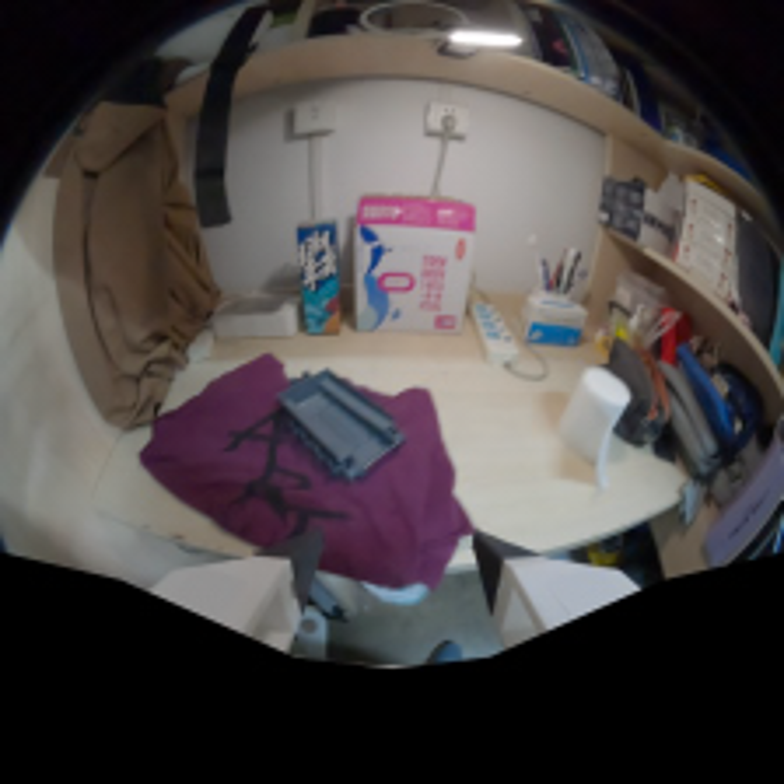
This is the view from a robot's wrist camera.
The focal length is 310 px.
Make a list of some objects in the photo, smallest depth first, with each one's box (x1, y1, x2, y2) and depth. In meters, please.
1. white paper roll: [560, 368, 630, 490]; 0.338 m
2. purple t-shirt: [140, 354, 472, 588]; 0.368 m
3. dark blue plastic tray: [280, 371, 406, 480]; 0.397 m
4. white box: [354, 196, 476, 332]; 0.516 m
5. white power strip: [472, 301, 522, 368]; 0.553 m
6. white box: [214, 294, 298, 340]; 0.576 m
7. white box: [522, 294, 588, 346]; 0.583 m

